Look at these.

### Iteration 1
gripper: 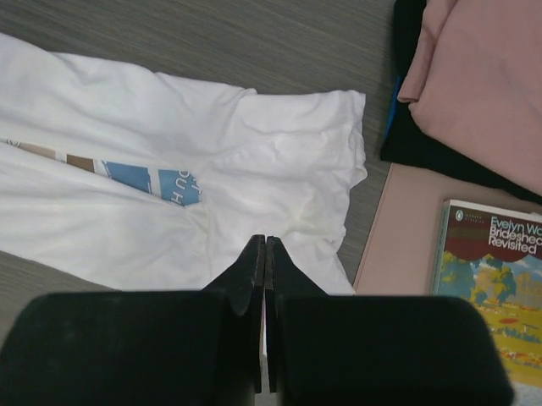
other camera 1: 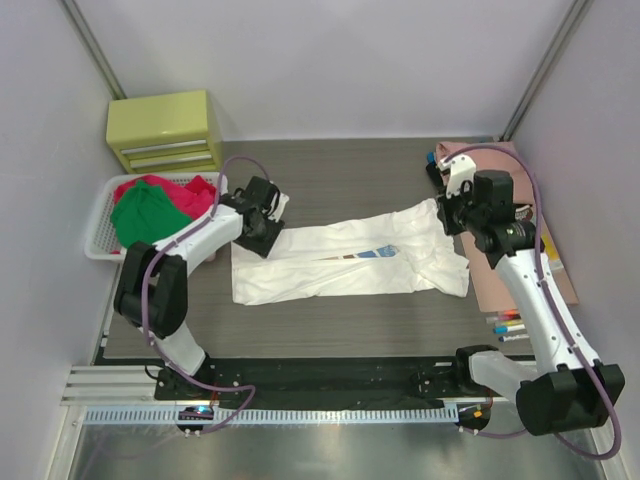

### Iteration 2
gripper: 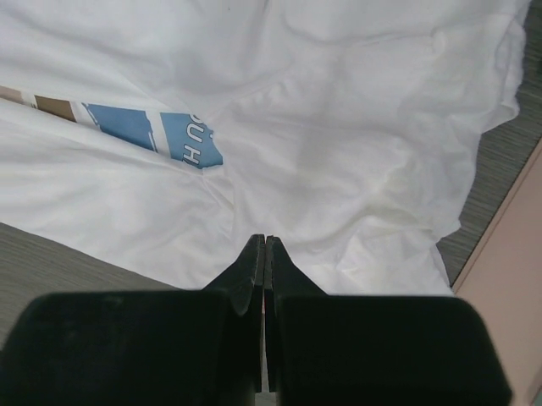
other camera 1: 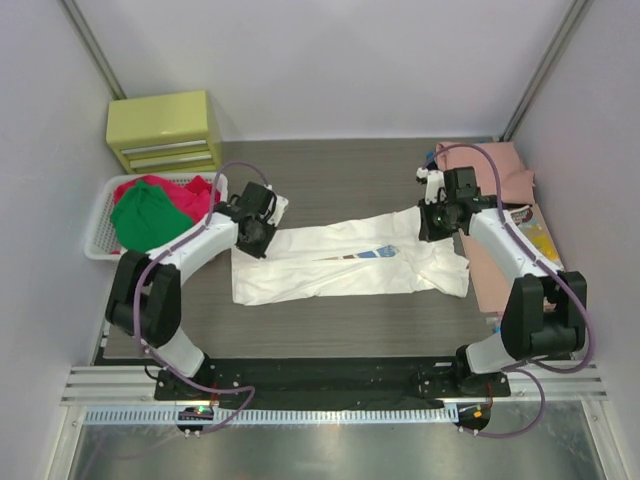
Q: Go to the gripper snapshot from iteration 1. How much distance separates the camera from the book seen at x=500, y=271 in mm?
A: 340 mm
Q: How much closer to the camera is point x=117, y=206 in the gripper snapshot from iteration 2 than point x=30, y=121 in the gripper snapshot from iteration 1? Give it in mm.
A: 82 mm
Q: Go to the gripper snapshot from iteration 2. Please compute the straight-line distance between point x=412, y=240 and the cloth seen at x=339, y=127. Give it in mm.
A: 88 mm
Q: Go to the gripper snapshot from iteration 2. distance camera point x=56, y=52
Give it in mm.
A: 218 mm
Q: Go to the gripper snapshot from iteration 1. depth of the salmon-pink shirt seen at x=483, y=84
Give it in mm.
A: 314 mm
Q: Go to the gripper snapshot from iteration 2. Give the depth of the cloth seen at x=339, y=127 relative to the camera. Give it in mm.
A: 198 mm
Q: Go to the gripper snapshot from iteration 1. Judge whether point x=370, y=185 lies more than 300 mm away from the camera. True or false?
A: True
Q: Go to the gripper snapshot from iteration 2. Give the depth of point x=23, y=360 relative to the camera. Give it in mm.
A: 30 mm
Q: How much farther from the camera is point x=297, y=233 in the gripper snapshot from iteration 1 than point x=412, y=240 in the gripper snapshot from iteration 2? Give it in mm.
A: 125 mm
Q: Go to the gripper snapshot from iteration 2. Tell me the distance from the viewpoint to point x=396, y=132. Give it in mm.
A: 194 mm
